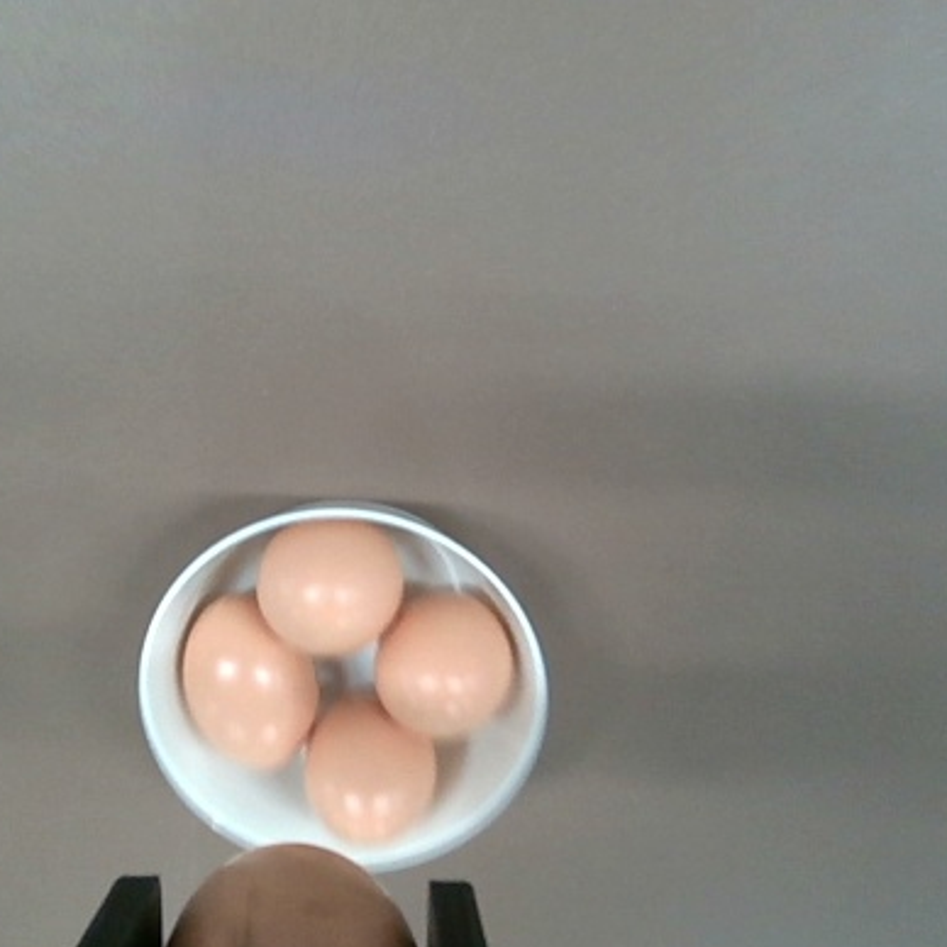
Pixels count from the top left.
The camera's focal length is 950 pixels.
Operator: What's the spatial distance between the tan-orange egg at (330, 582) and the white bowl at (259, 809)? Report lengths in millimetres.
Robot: Somewhere around 92mm.
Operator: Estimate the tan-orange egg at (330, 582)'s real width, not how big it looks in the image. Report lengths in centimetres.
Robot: I'd estimate 4.0cm.
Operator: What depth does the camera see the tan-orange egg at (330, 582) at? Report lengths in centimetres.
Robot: Roughly 25.5cm from the viewpoint.
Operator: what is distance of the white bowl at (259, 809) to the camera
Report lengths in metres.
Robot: Roughly 0.305m.
